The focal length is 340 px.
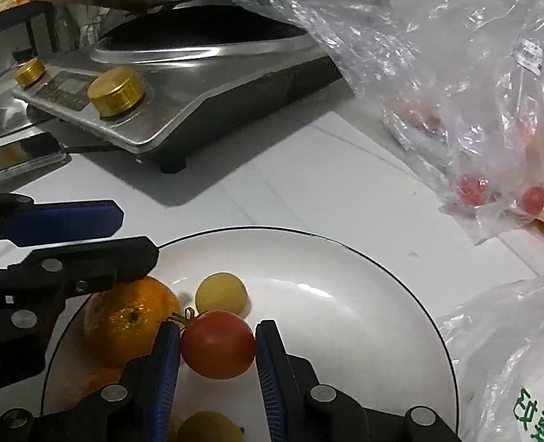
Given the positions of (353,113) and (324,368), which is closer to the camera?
(324,368)

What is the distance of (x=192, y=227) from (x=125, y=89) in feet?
0.352

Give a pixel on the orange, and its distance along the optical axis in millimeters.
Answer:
(127, 316), 119 millimeters

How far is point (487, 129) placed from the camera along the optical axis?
0.229m

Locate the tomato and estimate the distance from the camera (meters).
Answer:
(217, 343), 0.111 meters

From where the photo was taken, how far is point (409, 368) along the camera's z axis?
0.135 m

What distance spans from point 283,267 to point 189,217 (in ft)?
0.298

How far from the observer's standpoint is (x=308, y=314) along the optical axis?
0.553ft

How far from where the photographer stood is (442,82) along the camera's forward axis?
24.3cm

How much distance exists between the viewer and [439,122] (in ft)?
0.865

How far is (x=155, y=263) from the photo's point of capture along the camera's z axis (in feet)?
0.432

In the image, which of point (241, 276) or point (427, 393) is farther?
point (241, 276)

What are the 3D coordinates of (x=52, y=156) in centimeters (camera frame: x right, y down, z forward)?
(-21.2, -6.7, 27.2)

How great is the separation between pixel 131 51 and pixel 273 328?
29.6 cm

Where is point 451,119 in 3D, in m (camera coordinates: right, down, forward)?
(0.157, -0.087, 0.248)

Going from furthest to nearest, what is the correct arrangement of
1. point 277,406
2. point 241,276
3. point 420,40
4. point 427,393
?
point 420,40 > point 241,276 > point 427,393 > point 277,406

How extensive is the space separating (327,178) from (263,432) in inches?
8.14

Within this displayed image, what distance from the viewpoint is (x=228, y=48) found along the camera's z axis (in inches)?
10.87

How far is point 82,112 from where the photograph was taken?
0.750 feet
